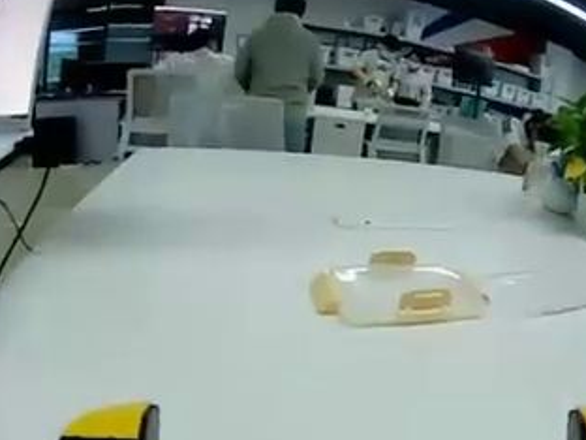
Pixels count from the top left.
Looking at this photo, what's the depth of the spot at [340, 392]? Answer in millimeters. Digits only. 284
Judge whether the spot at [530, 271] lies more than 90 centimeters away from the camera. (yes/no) no
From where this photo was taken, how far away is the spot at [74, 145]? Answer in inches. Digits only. 155.7
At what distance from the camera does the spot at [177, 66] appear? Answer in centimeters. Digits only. 218.9
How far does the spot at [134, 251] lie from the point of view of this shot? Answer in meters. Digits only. 0.489
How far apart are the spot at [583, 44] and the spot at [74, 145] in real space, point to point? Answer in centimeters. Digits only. 761.3
